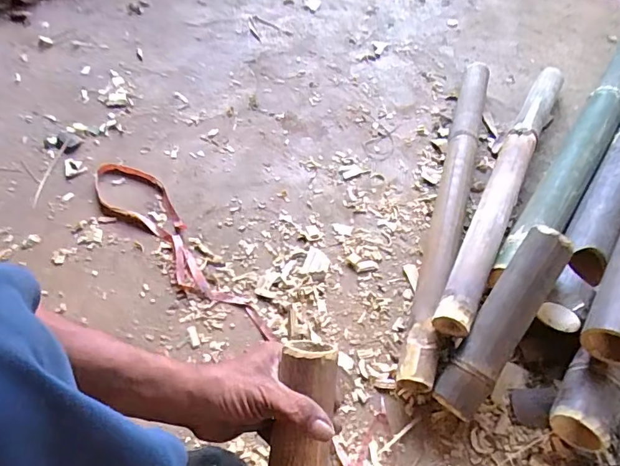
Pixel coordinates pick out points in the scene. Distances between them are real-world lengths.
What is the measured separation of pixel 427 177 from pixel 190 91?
46.1 cm

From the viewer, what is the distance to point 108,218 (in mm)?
691

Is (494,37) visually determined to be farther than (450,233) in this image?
Yes

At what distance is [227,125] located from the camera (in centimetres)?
81.3

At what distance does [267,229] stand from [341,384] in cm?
25.7

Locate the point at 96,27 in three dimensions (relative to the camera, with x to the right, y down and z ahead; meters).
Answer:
(-0.438, -0.422, 0.924)

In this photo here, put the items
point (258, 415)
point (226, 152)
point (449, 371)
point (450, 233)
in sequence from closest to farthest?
point (258, 415) < point (449, 371) < point (450, 233) < point (226, 152)

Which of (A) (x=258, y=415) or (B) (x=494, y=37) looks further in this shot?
(B) (x=494, y=37)

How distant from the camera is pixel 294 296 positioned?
638mm

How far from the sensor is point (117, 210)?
2.286ft

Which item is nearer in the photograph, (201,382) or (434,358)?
(201,382)

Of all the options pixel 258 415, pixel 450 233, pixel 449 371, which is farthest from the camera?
pixel 450 233

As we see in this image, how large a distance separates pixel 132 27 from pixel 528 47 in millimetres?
851

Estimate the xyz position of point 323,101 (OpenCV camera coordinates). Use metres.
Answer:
(0.025, -0.249, 0.858)

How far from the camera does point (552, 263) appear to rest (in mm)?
537

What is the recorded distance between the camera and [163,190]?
2.348 ft

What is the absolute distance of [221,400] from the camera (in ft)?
1.234

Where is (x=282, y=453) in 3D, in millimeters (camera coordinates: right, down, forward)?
(-23, 191, 391)

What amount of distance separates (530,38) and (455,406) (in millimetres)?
864

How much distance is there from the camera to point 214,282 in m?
0.644

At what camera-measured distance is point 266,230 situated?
2.291 ft

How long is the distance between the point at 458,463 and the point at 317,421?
262mm

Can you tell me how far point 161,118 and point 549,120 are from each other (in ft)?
2.377
